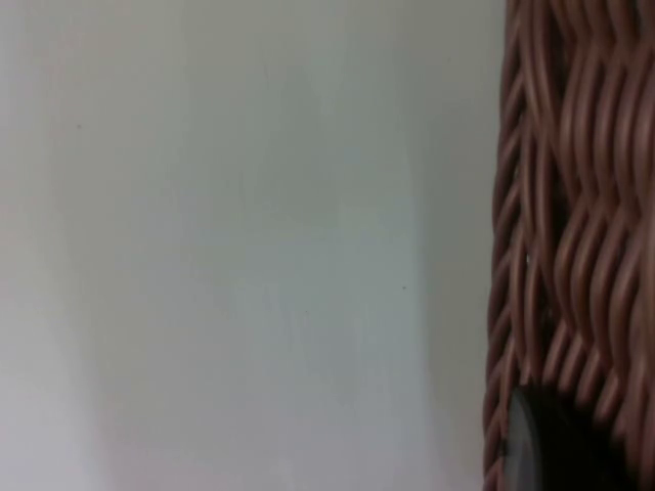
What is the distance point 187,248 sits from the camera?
0.706ft

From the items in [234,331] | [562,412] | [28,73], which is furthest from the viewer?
[234,331]

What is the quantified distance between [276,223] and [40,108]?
0.083 m

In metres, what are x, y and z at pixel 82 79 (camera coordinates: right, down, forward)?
(-0.076, -0.054, 0.194)

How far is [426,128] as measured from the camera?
0.243 meters

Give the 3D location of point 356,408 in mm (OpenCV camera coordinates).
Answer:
(10, 61, 254)

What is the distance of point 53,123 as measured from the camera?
0.632ft

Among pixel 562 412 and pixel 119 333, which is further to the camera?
pixel 119 333

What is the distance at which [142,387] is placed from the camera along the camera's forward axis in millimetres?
216

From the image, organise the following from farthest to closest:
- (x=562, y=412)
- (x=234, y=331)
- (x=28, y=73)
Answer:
(x=234, y=331), (x=28, y=73), (x=562, y=412)

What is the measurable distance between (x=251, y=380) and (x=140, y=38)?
123 millimetres

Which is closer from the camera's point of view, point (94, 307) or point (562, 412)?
point (562, 412)

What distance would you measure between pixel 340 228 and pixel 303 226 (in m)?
0.015

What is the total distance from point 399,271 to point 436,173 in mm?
42

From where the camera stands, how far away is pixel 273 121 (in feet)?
0.724

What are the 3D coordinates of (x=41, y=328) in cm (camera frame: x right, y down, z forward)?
(-9.2, 2.3, 20.0)

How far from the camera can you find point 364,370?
253 millimetres

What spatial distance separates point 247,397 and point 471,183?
12.3 cm

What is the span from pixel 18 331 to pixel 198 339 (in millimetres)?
56

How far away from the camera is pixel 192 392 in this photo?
8.82 inches

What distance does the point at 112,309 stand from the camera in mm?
208

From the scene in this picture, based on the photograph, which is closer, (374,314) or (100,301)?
(100,301)

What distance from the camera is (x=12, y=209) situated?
0.192 m
